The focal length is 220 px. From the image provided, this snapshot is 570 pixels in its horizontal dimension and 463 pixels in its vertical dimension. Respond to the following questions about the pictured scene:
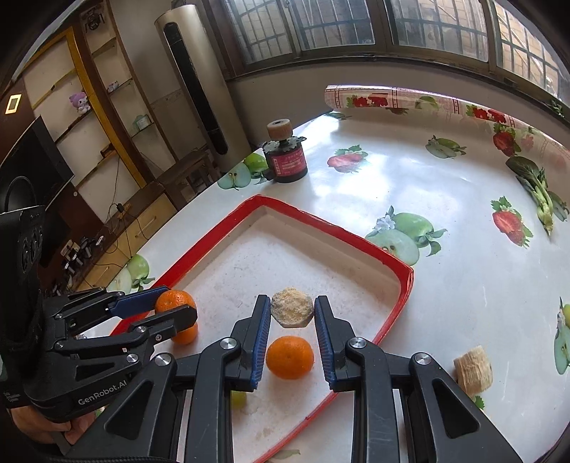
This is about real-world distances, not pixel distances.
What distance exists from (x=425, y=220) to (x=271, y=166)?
0.222m

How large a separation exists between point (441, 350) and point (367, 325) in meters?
0.070

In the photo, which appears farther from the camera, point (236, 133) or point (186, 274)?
point (236, 133)

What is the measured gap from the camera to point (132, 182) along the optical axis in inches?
60.24

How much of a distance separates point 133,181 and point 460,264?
2170 mm

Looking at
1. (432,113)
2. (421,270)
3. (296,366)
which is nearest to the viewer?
(296,366)

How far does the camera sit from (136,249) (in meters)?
1.394

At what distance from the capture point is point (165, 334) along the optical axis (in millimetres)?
116

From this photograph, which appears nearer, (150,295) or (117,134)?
(150,295)

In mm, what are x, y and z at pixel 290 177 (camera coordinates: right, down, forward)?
(0, -100, 313)

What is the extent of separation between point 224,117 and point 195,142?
0.400 m

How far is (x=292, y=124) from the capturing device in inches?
60.89

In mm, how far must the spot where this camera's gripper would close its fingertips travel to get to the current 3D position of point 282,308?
13

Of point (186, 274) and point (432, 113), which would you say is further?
point (432, 113)

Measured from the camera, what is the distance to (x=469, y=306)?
0.143m

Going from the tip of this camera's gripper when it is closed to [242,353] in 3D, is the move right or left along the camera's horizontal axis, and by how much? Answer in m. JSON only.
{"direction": "left", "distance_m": 0.019}

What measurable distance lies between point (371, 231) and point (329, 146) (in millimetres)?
219

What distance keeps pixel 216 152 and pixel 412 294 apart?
1983mm

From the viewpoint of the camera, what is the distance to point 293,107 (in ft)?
4.632

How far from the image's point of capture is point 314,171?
1.063ft

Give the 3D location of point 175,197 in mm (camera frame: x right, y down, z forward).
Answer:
(-832, -344, 1408)

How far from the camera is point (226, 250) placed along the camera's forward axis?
0.256m

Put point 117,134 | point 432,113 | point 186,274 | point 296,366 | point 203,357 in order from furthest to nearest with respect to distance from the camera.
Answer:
1. point 117,134
2. point 432,113
3. point 186,274
4. point 296,366
5. point 203,357

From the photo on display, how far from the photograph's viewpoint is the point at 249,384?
0.063m

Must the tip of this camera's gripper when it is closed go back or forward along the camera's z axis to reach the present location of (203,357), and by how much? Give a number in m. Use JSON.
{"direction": "back", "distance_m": 0.063}

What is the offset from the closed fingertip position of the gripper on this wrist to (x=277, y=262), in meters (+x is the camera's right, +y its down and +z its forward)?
(-0.015, -0.019, 0.097)

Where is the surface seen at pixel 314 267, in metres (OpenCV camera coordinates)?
(0.023, 0.022, 0.211)
